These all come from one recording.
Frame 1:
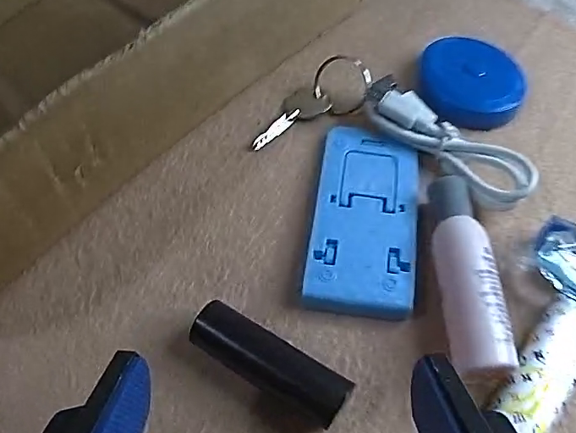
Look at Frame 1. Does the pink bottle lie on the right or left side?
right
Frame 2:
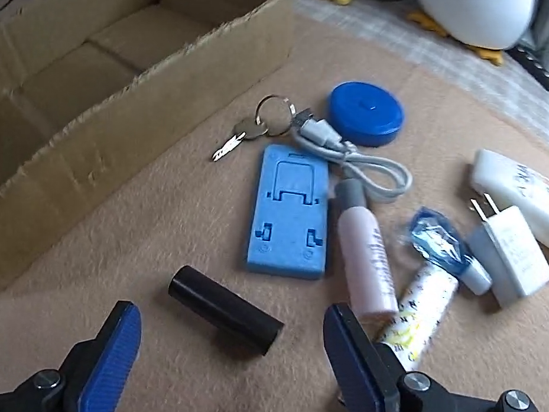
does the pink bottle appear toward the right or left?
right
